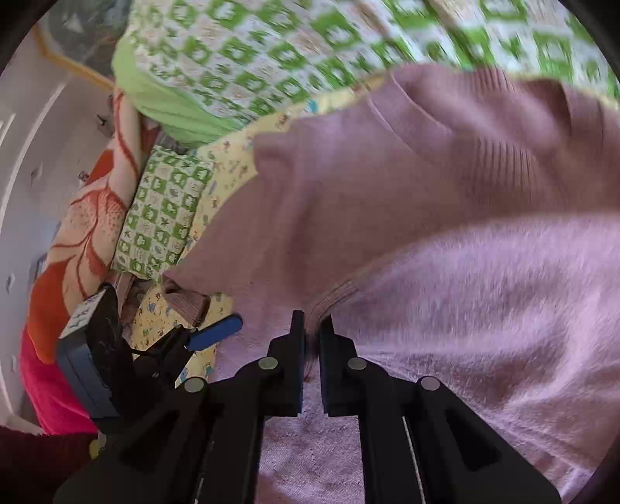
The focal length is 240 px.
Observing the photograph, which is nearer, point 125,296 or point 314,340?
point 314,340

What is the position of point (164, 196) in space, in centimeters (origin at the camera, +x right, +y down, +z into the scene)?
(-32.7, -13.5, 46.5)

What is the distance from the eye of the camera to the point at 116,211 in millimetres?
443

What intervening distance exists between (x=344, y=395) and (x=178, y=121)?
570mm

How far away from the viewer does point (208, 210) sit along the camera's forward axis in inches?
15.56

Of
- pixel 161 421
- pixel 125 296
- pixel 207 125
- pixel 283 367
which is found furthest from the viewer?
pixel 125 296

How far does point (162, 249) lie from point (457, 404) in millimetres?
588

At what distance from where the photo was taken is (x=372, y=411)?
55 millimetres

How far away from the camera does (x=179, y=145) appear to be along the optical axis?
0.519 m

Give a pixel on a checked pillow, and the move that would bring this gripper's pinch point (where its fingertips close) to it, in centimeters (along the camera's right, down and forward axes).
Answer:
[163, 217], offset (-33.3, -12.4, 34.5)

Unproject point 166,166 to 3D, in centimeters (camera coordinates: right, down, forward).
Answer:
(-33.1, -20.8, 46.1)

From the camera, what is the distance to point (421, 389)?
0.202 ft

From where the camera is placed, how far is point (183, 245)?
0.497 metres

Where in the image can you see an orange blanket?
[85,233]

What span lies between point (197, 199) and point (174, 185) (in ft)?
0.230

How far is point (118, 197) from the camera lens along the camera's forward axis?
17.17 inches

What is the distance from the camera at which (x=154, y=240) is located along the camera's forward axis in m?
0.483

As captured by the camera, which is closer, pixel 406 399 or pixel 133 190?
pixel 406 399

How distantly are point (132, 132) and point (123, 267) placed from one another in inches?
13.84
